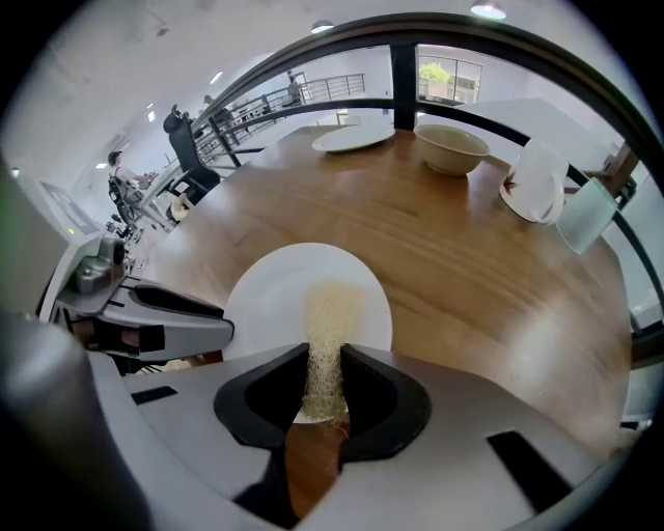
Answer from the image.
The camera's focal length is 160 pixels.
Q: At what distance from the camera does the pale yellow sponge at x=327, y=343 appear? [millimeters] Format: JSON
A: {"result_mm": 95}
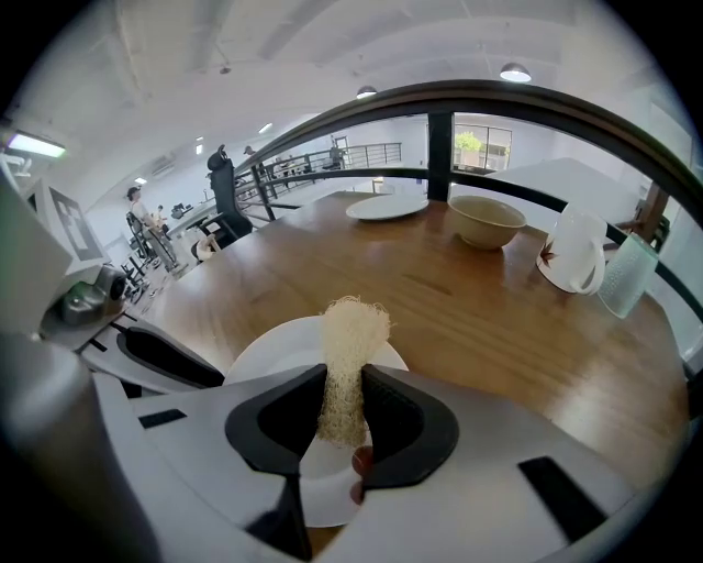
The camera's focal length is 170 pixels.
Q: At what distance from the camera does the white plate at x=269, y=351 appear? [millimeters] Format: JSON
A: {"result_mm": 133}
